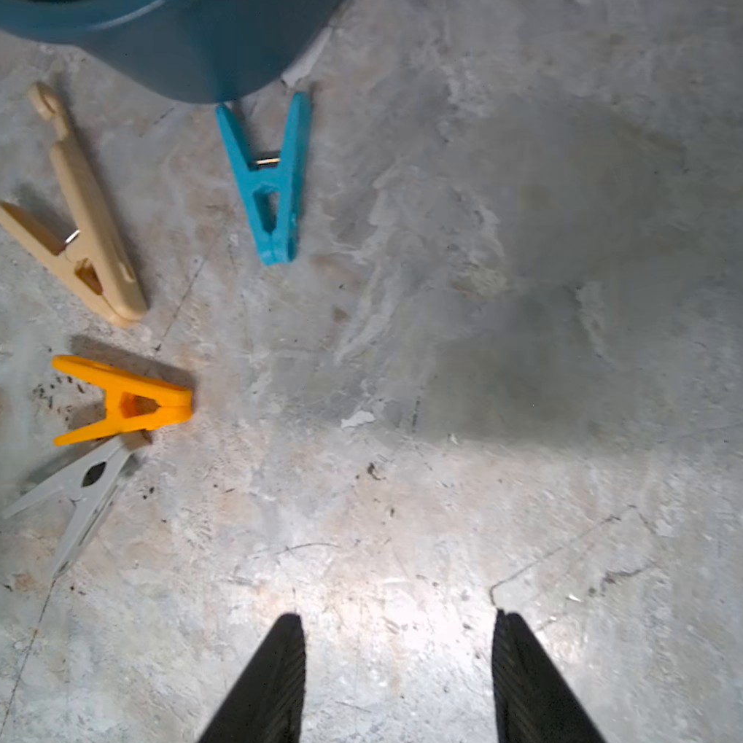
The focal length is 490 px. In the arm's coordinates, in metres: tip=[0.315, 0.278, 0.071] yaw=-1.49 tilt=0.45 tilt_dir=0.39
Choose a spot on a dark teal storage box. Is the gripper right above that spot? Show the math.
Dark teal storage box: at (204, 30)
Where the gripper would land: (415, 519)
Error right in the image ≈ -0.047 m
Error up in the image ≈ 0.122 m
Image right, in the arm's axes = (cos(yaw), sin(yaw)) = (cos(-1.49), sin(-1.49)) = (0.081, -0.997)
Image up, in the arm's axes = (-sin(yaw), cos(yaw)) = (0.997, 0.081)
Move = error right × image right + error up × image up = -0.047 × (0.081, -0.997) + 0.122 × (0.997, 0.081) = (0.118, 0.057) m
Goal = tip + move = (0.315, 0.278) + (0.118, 0.057) = (0.433, 0.335) m
Distance to move = √(0.118² + 0.057²) = 0.131 m
Lined up (within 0.02 m)? 0.131 ≥ 0.02, so no
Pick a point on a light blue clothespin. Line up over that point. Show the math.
Light blue clothespin: at (267, 176)
Where the gripper would land: (415, 519)
Error right in the image ≈ -0.047 m
Error up in the image ≈ 0.102 m
Image right, in the arm's axes = (cos(yaw), sin(yaw)) = (cos(-1.49), sin(-1.49)) = (0.081, -0.997)
Image up, in the arm's axes = (-sin(yaw), cos(yaw)) = (0.997, 0.081)
Move = error right × image right + error up × image up = -0.047 × (0.081, -0.997) + 0.102 × (0.997, 0.081) = (0.098, 0.055) m
Goal = tip + move = (0.315, 0.278) + (0.098, 0.055) = (0.413, 0.333) m
Distance to move = √(0.098² + 0.055²) = 0.112 m
Lined up before the move (within 0.02 m)? 0.112 ≥ 0.02, so no
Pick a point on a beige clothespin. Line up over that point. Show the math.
Beige clothespin: at (87, 262)
Where the gripper would land: (415, 519)
Error right in the image ≈ -0.110 m
Error up in the image ≈ 0.078 m
Image right, in the arm's axes = (cos(yaw), sin(yaw)) = (cos(-1.49), sin(-1.49)) = (0.081, -0.997)
Image up, in the arm's axes = (-sin(yaw), cos(yaw)) = (0.997, 0.081)
Move = error right × image right + error up × image up = -0.110 × (0.081, -0.997) + 0.078 × (0.997, 0.081) = (0.069, 0.116) m
Goal = tip + move = (0.315, 0.278) + (0.069, 0.116) = (0.384, 0.394) m
Distance to move = √(0.069² + 0.116²) = 0.135 m
Lined up before the move (within 0.02 m)? 0.135 ≥ 0.02, so no
